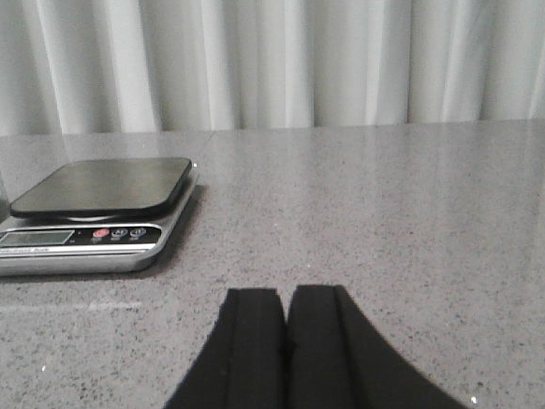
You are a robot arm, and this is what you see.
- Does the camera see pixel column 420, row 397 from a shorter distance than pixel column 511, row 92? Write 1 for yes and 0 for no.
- 1
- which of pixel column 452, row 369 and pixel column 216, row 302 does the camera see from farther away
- Pixel column 216, row 302 is further away.
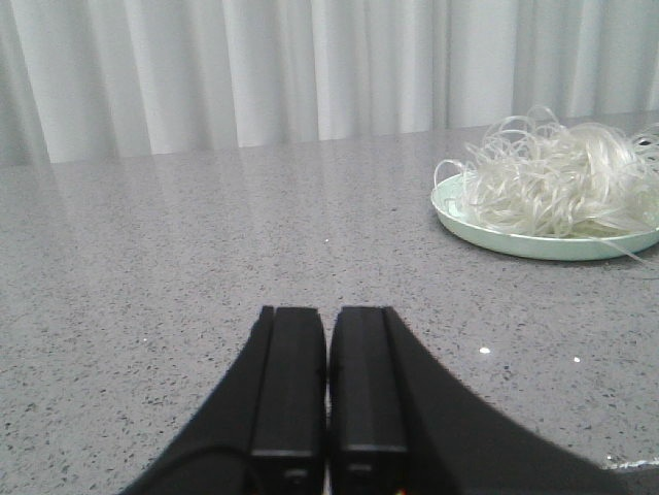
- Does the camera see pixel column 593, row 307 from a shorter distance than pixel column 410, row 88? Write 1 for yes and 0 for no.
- 1
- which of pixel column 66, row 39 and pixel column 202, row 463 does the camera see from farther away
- Pixel column 66, row 39 is further away.
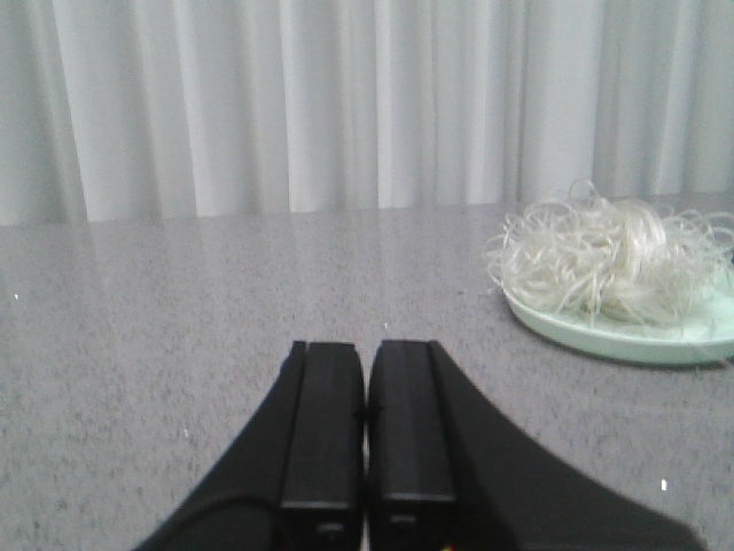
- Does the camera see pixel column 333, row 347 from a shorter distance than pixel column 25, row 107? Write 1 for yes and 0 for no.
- 1
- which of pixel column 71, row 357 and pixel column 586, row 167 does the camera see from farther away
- Pixel column 586, row 167 is further away.
